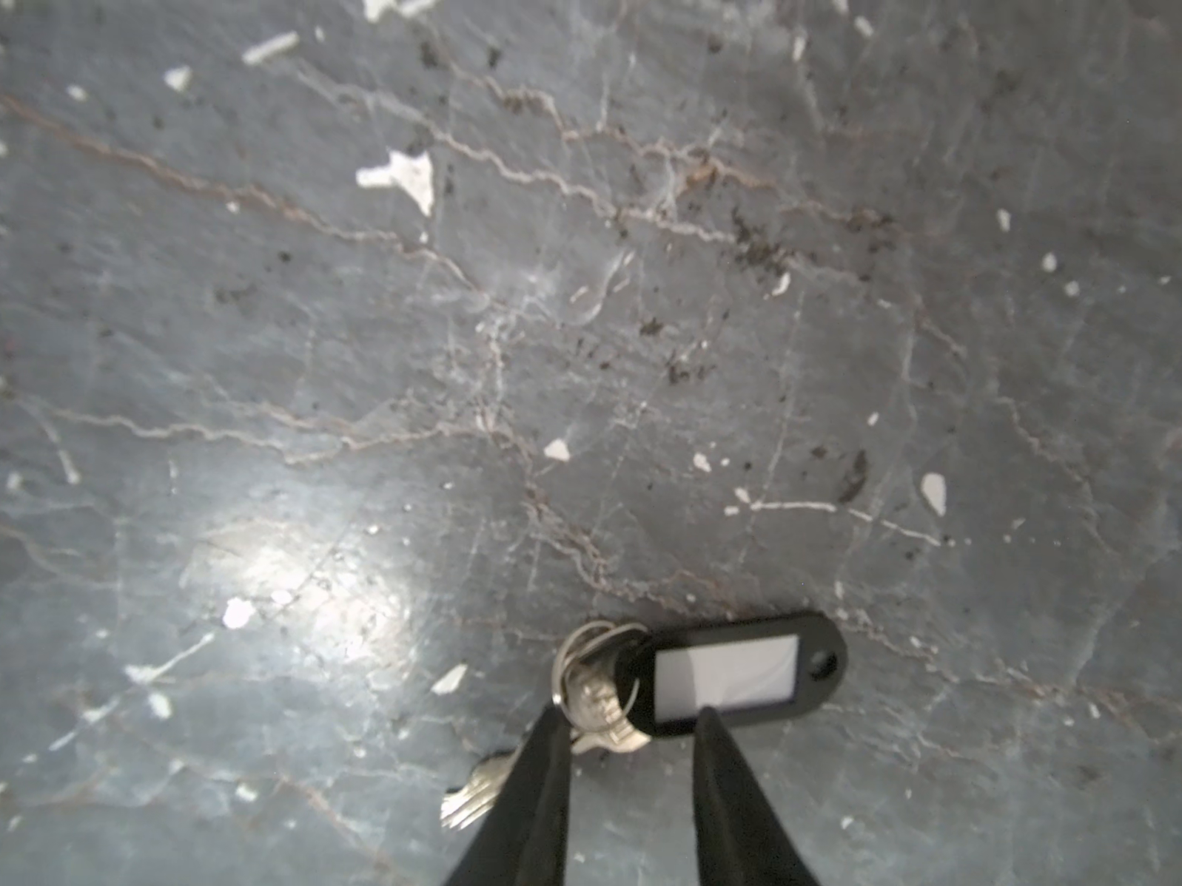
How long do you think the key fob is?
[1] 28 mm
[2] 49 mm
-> [2]
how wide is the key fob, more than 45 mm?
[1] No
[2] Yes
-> [1]
